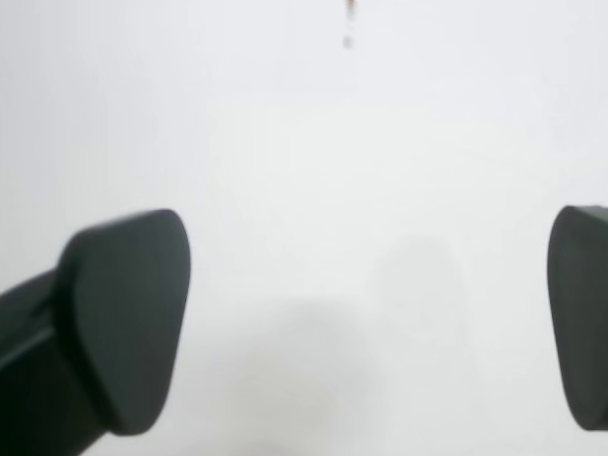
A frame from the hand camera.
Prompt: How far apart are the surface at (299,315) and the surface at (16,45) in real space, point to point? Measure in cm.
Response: ~17.3 cm

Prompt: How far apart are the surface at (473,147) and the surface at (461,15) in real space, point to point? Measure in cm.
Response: ~5.3 cm

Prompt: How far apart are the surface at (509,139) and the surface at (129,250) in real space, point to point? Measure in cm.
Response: ~13.2 cm

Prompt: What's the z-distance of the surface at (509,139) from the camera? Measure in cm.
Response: ~17.1 cm

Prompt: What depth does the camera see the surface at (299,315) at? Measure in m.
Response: ~0.170 m

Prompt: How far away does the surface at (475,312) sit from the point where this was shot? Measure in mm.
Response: ~154 mm

